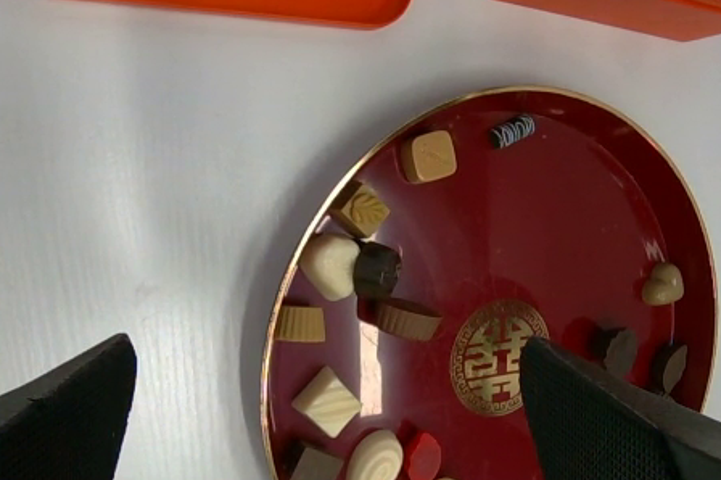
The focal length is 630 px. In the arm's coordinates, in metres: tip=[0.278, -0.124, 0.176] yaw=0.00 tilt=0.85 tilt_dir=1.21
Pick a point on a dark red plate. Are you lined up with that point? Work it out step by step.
Dark red plate: pixel (552, 227)
Spot straight below the gripper: (201, 282)
Error right in the picture ≈ 0.203 m
Error up in the picture ≈ 0.026 m
Picture right, in the arm's axes = (cos(yaw), sin(yaw)) = (cos(0.00), sin(0.00)) = (1.000, 0.000)
Picture up, in the arm's axes = (-sin(yaw), cos(yaw)) = (0.000, 1.000)
Move = error right × picture right + error up × picture up = 0.203 × (1.000, 0.000) + 0.026 × (0.000, 1.000) = (0.203, 0.026) m
New position = tip + move = (0.278, -0.124) + (0.203, 0.026) = (0.481, -0.098) m
Length of the move = √(0.203² + 0.026²) = 0.205 m
Lined up (within 0.02 m)? 0.205 ≥ 0.02, so no
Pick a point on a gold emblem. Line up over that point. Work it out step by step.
Gold emblem: pixel (491, 337)
Spot straight below the gripper: (201, 282)
Error right in the picture ≈ 0.164 m
Error up in the picture ≈ -0.037 m
Picture right, in the arm's axes = (cos(yaw), sin(yaw)) = (cos(0.00), sin(0.00)) = (1.000, 0.000)
Picture up, in the arm's axes = (-sin(yaw), cos(yaw)) = (0.000, 1.000)
Move = error right × picture right + error up × picture up = 0.164 × (1.000, 0.000) + (-0.037) × (0.000, 1.000) = (0.164, -0.037) m
New position = tip + move = (0.278, -0.124) + (0.164, -0.037) = (0.442, -0.161) m
Length of the move = √(0.164² + (-0.037)²) = 0.168 m
Lined up before the move (within 0.02 m)? 0.168 ≥ 0.02, so no
